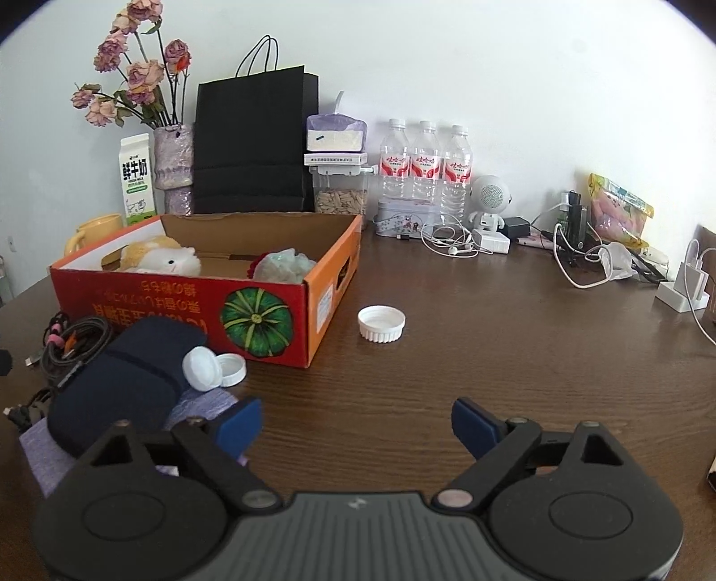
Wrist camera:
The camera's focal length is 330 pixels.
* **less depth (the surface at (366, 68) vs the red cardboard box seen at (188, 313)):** the red cardboard box seen at (188, 313)
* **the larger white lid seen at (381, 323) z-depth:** 29.8 cm
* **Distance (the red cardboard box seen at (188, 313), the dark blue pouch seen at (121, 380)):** 9.1 cm
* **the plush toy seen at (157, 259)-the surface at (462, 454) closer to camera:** the surface at (462, 454)
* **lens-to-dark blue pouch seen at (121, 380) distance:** 16.0 cm
